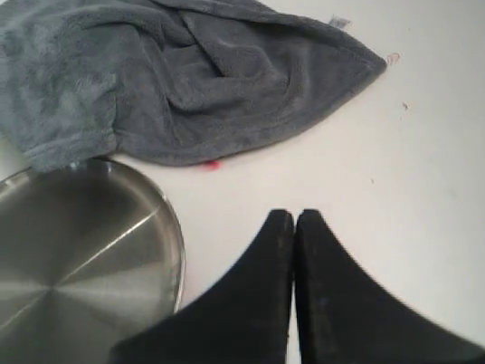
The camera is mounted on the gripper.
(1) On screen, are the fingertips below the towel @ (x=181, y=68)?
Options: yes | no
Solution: yes
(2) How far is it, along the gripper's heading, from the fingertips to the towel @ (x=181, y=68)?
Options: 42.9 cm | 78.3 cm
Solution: 42.9 cm
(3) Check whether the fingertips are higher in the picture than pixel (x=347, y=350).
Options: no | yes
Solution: yes
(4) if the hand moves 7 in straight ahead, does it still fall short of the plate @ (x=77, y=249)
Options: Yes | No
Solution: Yes
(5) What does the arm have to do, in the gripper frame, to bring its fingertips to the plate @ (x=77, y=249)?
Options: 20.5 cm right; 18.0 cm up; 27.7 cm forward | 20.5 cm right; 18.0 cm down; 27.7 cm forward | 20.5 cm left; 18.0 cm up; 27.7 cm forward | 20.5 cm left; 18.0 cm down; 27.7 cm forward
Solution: 20.5 cm left; 18.0 cm down; 27.7 cm forward
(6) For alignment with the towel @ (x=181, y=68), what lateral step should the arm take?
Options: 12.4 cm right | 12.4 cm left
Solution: 12.4 cm left
